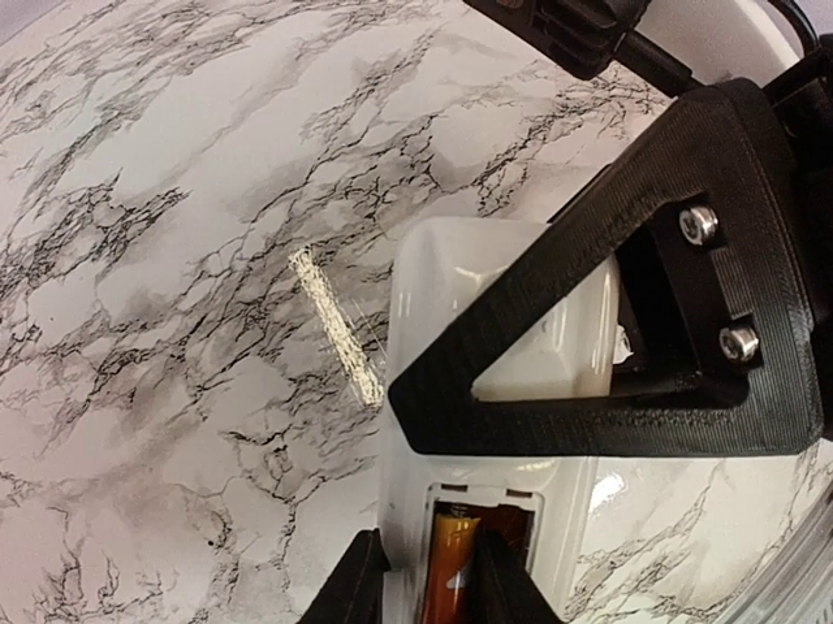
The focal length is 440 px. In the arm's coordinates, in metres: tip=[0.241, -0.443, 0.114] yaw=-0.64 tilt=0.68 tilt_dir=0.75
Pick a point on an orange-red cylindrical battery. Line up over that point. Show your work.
Orange-red cylindrical battery: at (452, 549)
Going straight down, the gripper lands at: (429, 549)
Offset right in the picture ≈ 0.003 m
Offset up in the picture ≈ 0.002 m
Picture right, in the arm's axes = (cos(yaw), sin(yaw)) = (cos(-0.64), sin(-0.64)) = (0.802, -0.597)
Picture up, in the arm's axes = (-sin(yaw), cos(yaw)) = (0.597, 0.802)
Move = offset right × picture right + offset up × picture up = 0.003 × (0.802, -0.597) + 0.002 × (0.597, 0.802) = (0.004, 0.000) m
New position = tip + move = (0.241, -0.443) + (0.004, 0.000) = (0.245, -0.443) m
Distance to move = √(0.004² + 0.000²) = 0.004 m
Lined up before moving (within 0.02 m)? 0.004 < 0.02, so yes
